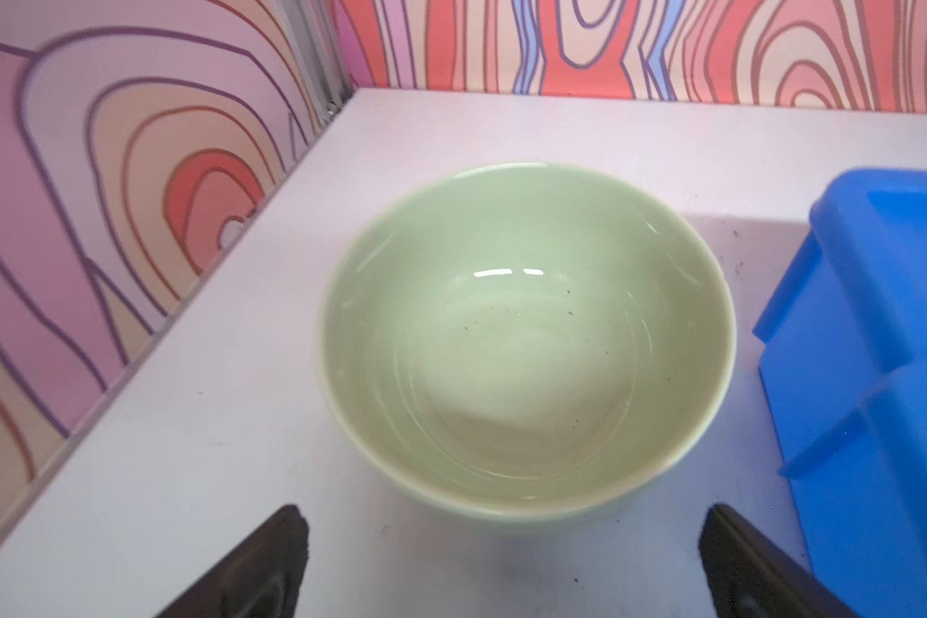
Question: If you want to line up with the bowl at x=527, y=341, is it a left or a right move?
Answer: My answer: right.

Question: Compute the distance along the gripper's forward axis from the finger tips to the bowl.
Answer: It's 5.2 inches.

